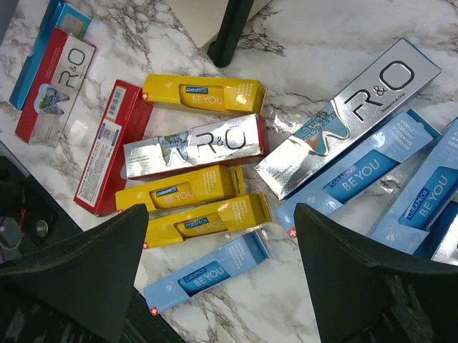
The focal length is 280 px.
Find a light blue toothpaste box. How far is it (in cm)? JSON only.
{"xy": [406, 133], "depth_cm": 25.6}
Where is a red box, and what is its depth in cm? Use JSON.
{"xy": [126, 116], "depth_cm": 37.4}
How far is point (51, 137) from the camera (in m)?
0.47
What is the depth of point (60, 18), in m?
0.43
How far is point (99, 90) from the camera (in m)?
0.45
